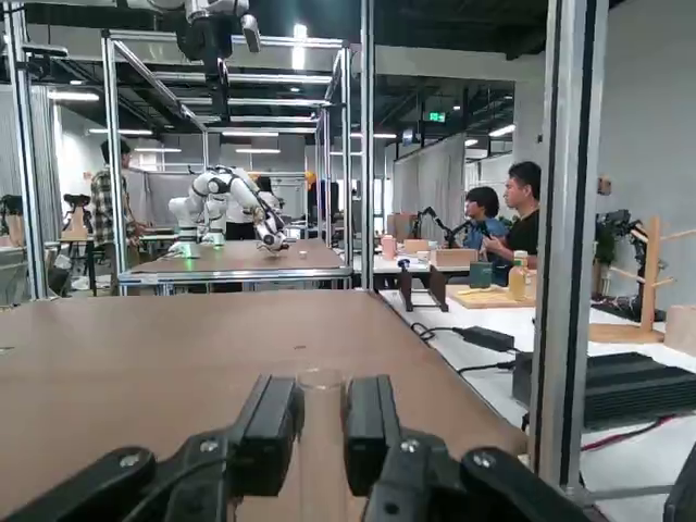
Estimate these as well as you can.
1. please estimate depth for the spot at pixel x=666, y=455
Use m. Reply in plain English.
The range from the camera to the spot at pixel x=666, y=455 is 0.527 m.
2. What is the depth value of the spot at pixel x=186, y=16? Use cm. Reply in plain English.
The camera sees the spot at pixel x=186, y=16 at a depth of 83.1 cm.
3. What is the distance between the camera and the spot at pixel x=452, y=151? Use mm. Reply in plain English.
In this image, the depth of the spot at pixel x=452, y=151 is roughly 6458 mm.
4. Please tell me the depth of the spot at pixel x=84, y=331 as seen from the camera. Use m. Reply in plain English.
The camera sees the spot at pixel x=84, y=331 at a depth of 1.088 m.
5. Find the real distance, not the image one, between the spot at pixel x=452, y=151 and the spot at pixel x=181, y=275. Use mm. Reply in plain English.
As the crow flies, the spot at pixel x=452, y=151 to the spot at pixel x=181, y=275 is 5246 mm.
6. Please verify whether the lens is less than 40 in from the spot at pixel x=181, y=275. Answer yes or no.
no
